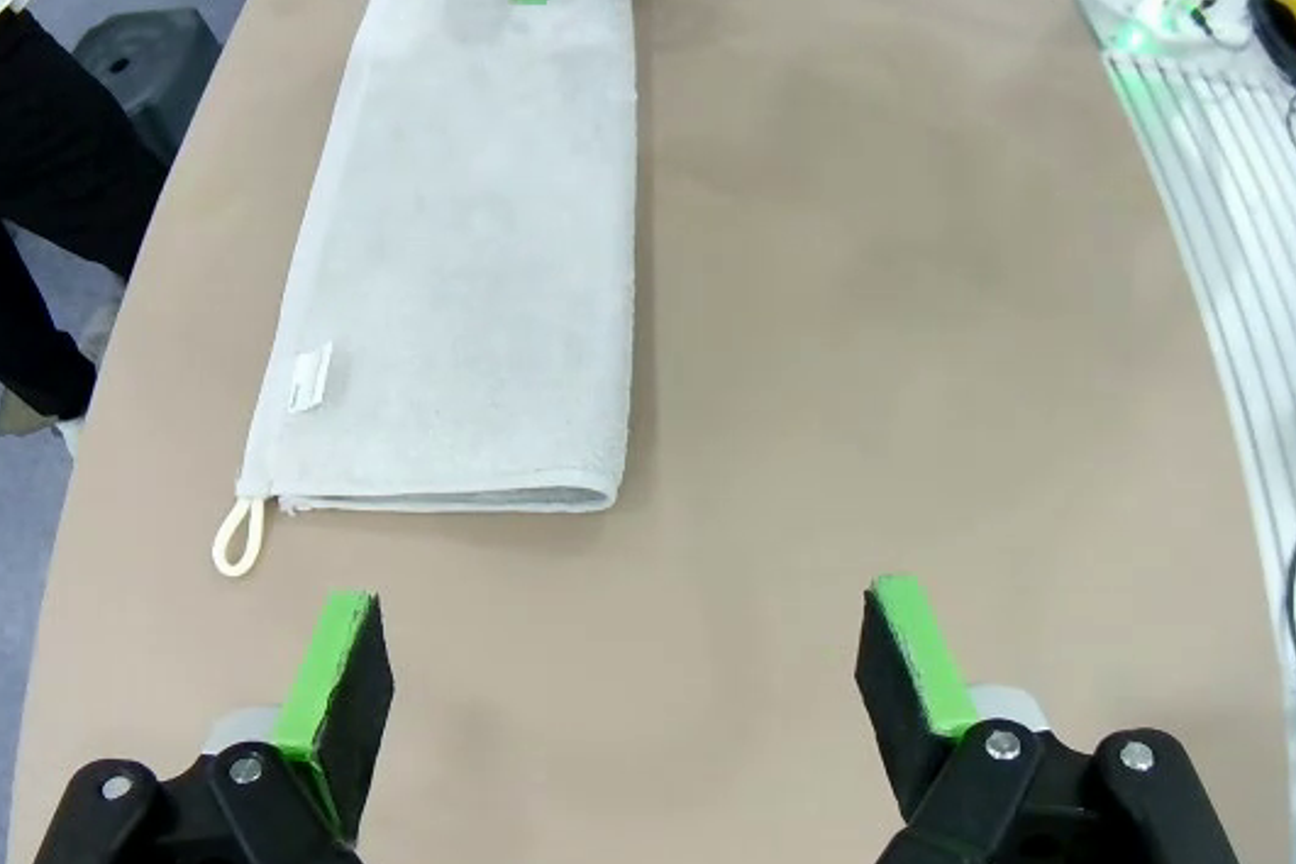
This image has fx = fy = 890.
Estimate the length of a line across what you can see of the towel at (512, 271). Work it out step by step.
Physical size ≈ 17.9 cm
Opposite edges: (291, 263), (633, 276)
Apparent size = sqrt((633 - 291)^2 + (276 - 263)^2) = 342 px
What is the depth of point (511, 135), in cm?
48.1
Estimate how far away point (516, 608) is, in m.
0.357
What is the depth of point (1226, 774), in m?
0.307
